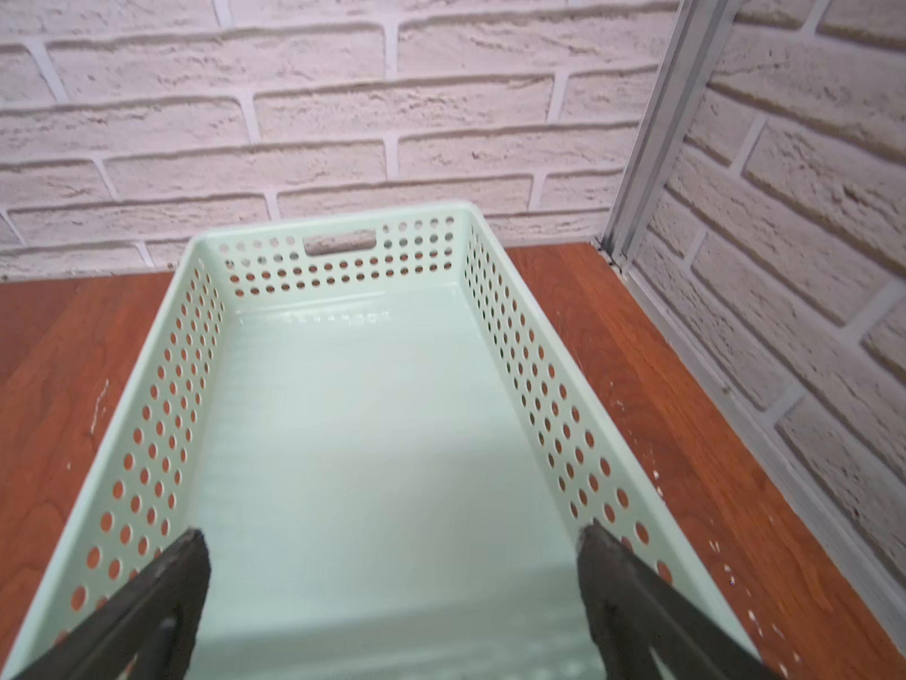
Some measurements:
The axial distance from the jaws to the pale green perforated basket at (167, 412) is 6 in.
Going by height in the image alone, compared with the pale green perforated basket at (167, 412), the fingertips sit lower.
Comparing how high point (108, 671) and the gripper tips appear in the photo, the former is lower.
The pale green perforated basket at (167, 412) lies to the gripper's left.
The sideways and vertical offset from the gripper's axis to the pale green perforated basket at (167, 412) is 6 in to the left and 3 in down.
